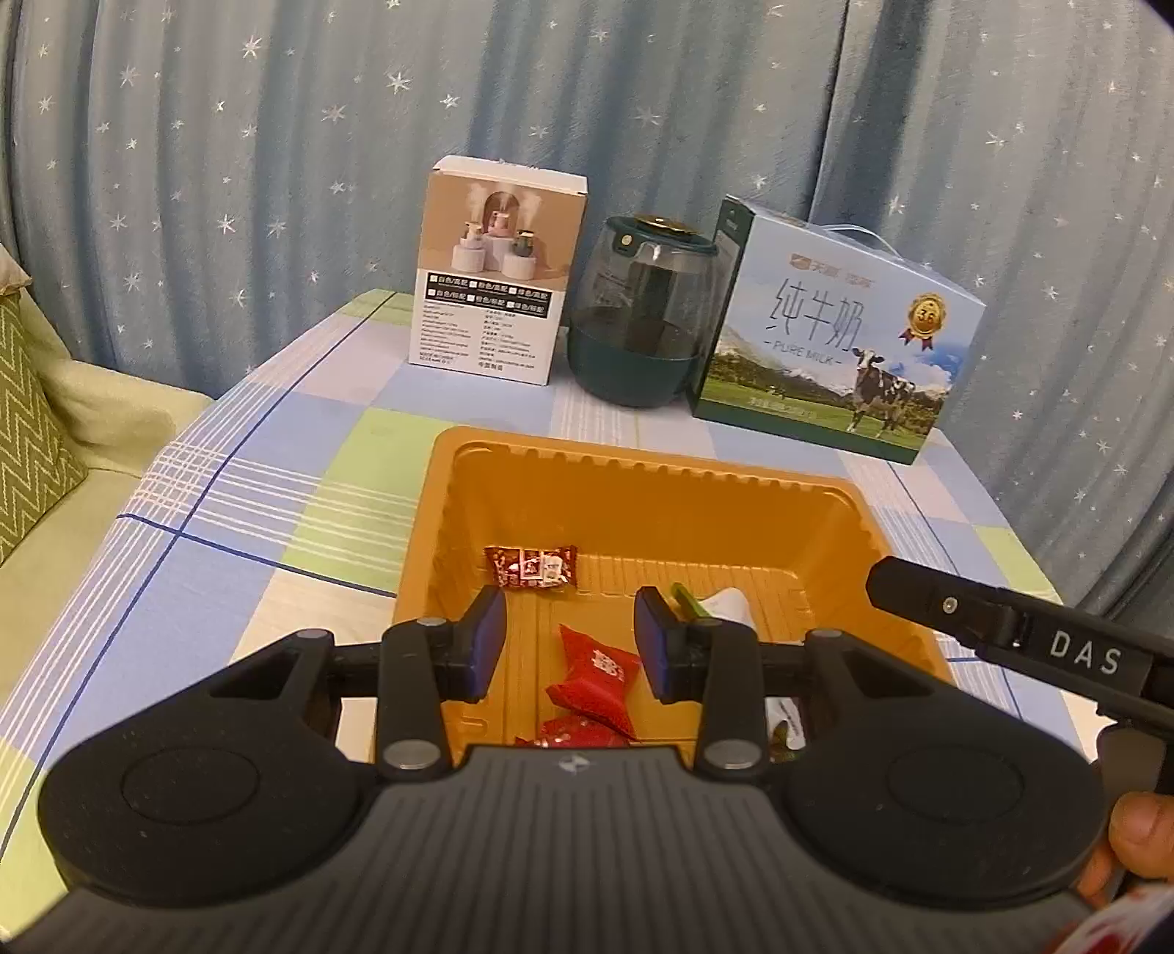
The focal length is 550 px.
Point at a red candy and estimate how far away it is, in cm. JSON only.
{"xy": [595, 679], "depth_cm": 23.6}
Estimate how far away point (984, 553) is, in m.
0.429
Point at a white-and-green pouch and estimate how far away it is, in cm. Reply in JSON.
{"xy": [723, 604], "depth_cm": 31.3}
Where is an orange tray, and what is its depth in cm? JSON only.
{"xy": [645, 459], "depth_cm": 31.9}
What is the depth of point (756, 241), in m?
0.425
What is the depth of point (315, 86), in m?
0.529
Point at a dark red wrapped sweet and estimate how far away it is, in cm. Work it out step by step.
Pixel: (531, 566)
Edge pixels: (491, 567), (575, 567)
Apparent span = 575 − 491 = 84 px
Real span ≈ 4.7 cm
Distance from the camera = focal length × real span ÷ apparent span = 550 × 4.7 ÷ 84 = 30.8 cm
